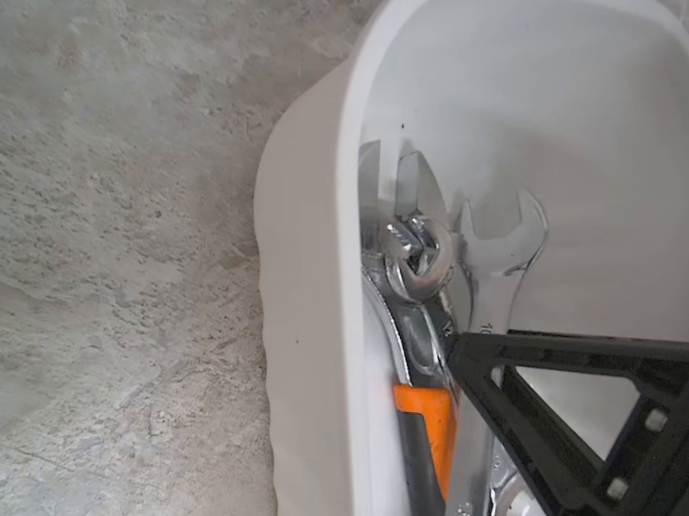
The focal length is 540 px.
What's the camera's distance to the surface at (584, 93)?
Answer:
0.201 m.
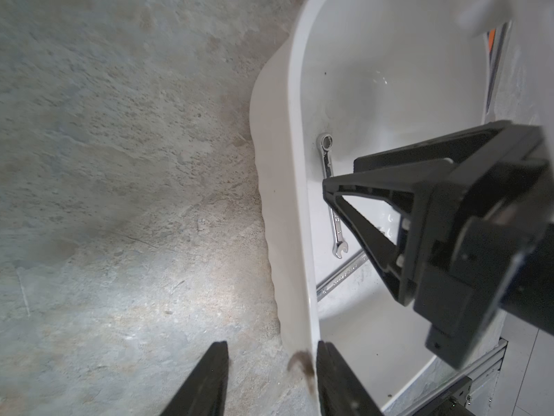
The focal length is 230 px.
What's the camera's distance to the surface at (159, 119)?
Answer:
0.123 m.
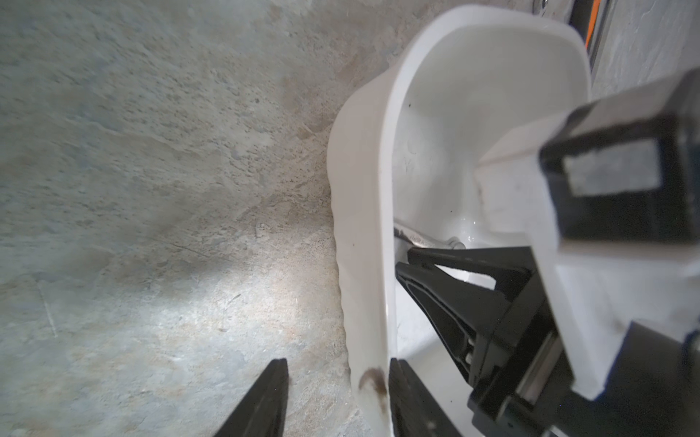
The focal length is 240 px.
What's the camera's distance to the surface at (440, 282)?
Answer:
0.145 m.
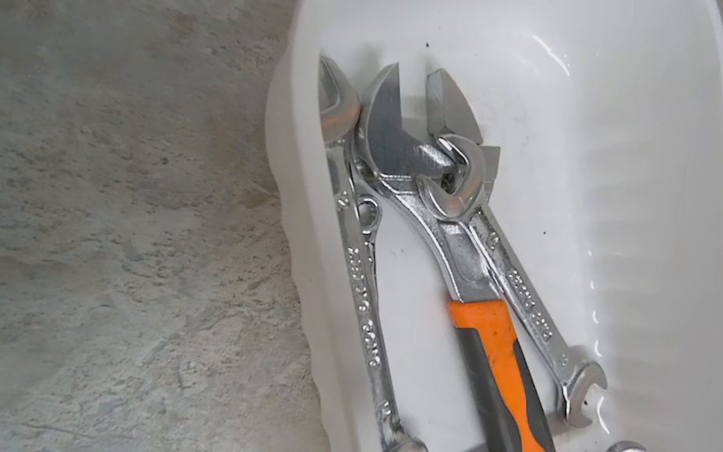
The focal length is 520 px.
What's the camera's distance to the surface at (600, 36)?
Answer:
0.187 m.
